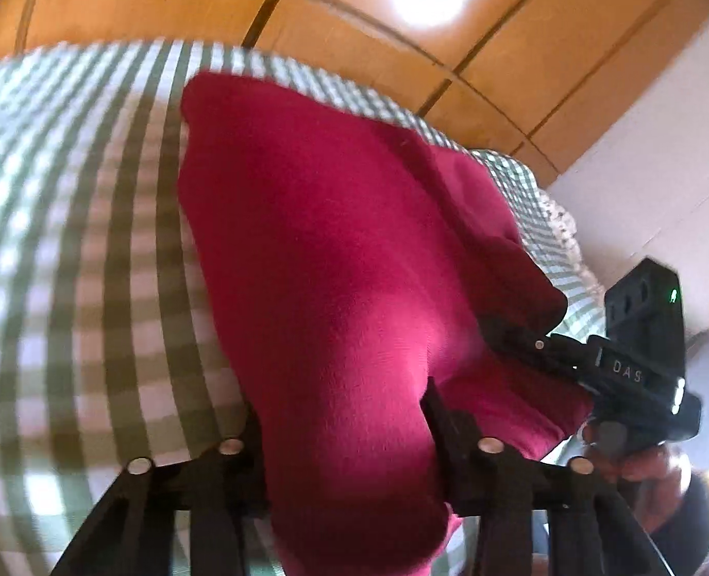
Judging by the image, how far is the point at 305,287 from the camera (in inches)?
3.64

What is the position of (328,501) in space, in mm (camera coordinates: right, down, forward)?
(-6, 50, 62)

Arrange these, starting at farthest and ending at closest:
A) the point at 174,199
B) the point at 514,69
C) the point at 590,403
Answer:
the point at 514,69, the point at 174,199, the point at 590,403

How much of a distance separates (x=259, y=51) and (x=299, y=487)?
528 millimetres

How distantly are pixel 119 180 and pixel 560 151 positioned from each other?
1154 millimetres

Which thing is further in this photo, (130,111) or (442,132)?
(442,132)

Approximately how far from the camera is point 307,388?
7.8 centimetres

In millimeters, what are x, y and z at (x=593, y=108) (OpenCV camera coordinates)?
(740, -583, 666)

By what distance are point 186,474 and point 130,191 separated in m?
0.168

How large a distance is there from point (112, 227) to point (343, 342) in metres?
0.148

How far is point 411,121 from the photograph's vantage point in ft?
1.599

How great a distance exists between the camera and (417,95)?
1.793 ft

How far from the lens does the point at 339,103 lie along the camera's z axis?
1.292ft

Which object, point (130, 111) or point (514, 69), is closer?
point (130, 111)

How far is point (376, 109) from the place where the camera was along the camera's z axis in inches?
17.52

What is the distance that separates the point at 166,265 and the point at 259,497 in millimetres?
124

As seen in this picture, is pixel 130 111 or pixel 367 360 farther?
pixel 130 111

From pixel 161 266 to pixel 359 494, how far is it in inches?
5.49

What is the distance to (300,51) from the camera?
0.396m

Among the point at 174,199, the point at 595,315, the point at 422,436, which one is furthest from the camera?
the point at 595,315

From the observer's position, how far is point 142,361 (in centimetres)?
11.0

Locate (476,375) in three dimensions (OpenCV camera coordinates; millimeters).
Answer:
(60, 42, 144)

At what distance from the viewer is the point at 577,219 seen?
971 mm
